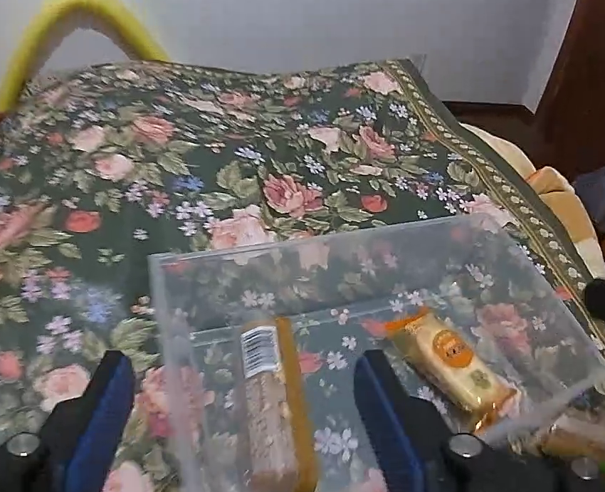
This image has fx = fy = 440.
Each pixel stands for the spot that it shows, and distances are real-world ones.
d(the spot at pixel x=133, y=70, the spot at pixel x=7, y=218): 0.346 m.
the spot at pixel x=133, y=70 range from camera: 0.580 m.
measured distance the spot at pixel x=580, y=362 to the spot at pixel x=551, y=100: 2.147 m.
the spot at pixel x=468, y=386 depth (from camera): 0.260 m.
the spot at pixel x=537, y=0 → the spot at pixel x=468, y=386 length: 2.101 m.
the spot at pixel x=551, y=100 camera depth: 1.890 m.
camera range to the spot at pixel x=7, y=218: 0.330 m.
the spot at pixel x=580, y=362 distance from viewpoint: 0.238 m.
